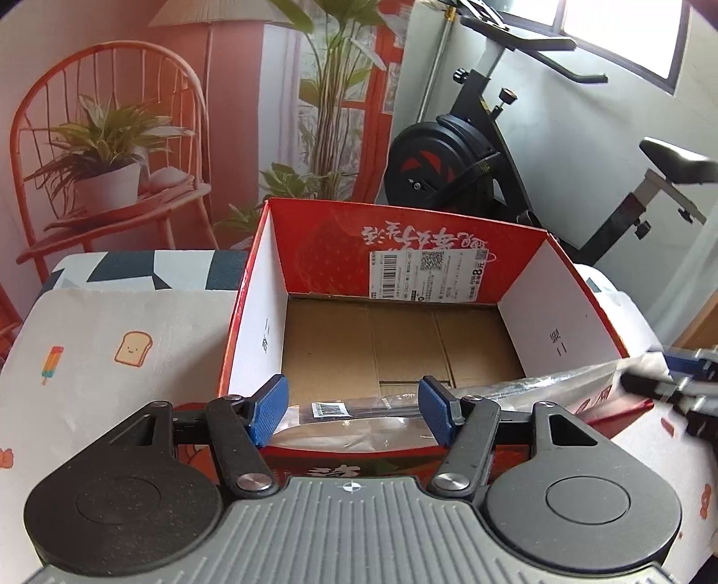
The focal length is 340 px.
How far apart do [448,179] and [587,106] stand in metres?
0.579

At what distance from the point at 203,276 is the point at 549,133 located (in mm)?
1168

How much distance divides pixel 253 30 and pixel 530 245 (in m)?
0.610

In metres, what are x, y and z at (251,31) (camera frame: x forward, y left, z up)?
(0.460, 0.193, 0.517)

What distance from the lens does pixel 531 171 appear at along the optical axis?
1.046m

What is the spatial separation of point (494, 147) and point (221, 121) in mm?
765

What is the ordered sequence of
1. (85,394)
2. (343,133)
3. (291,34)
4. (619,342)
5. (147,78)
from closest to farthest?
1. (619,342)
2. (85,394)
3. (147,78)
4. (291,34)
5. (343,133)

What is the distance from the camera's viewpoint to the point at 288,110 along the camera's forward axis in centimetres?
63.5

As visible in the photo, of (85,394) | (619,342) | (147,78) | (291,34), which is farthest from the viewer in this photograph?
(291,34)

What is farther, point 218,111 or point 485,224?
point 218,111

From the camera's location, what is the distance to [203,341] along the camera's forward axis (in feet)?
1.065

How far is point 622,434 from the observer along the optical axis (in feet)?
0.936

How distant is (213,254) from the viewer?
1.434 ft

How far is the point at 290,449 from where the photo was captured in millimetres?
132

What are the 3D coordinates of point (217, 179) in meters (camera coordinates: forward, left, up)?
(0.655, 0.294, 0.268)

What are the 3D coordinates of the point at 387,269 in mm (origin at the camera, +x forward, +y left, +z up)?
(351, -36, 35)

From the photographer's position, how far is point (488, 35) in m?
0.553

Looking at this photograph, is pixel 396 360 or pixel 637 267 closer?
pixel 396 360

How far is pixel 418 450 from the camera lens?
140mm

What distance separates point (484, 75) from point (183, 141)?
84.3cm

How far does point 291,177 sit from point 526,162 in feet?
2.863

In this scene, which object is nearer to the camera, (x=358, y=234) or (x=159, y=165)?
(x=358, y=234)

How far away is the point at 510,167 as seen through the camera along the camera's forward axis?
853mm
